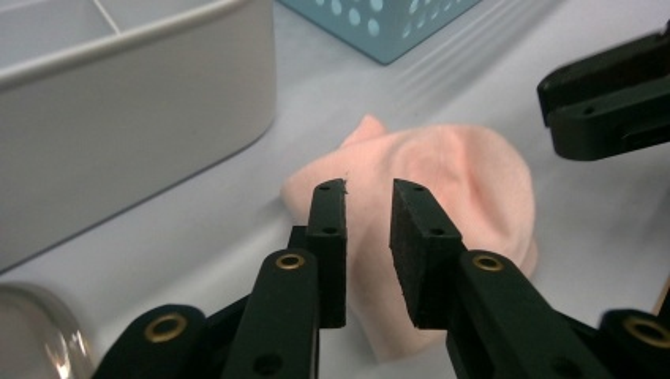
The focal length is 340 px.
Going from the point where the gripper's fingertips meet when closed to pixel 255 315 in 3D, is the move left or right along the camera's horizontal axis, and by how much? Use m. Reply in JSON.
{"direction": "left", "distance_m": 0.023}

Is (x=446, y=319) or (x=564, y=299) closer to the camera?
(x=446, y=319)

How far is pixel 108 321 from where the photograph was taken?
0.13 m

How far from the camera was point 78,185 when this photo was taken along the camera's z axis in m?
0.12

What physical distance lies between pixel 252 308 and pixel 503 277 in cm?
4.5

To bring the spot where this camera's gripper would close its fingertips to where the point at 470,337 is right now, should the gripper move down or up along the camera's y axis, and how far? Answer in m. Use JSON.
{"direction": "down", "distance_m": 0.020}

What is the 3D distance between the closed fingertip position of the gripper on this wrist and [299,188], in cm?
5.3

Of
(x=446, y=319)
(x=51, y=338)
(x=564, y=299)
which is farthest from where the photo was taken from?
(x=564, y=299)

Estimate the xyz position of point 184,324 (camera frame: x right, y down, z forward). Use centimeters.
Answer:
(-2.6, 2.3, 5.8)

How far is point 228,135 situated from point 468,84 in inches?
5.96

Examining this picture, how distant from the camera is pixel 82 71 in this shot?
3.76 inches

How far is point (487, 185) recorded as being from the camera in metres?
0.12

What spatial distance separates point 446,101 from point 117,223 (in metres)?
0.18

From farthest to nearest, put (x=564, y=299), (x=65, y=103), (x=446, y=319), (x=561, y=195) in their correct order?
(x=561, y=195) > (x=564, y=299) > (x=65, y=103) > (x=446, y=319)

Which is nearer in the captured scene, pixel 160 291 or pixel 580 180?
pixel 160 291

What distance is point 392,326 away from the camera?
0.354ft

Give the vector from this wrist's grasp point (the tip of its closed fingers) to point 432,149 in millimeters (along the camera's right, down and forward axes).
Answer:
(26, -22, 12)

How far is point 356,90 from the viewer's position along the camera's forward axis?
205 millimetres

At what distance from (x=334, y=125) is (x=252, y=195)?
0.06 metres

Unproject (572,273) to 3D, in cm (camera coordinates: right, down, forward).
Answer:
(10.8, 3.8, 15.5)

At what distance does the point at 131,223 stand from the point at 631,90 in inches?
7.67

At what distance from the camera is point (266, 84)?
15.5cm

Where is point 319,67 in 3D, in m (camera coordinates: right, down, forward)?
(-0.010, -0.077, 0.214)

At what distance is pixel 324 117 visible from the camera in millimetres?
193

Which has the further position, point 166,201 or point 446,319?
point 166,201

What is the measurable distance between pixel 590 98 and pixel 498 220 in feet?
0.20

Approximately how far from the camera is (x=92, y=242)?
0.14 meters
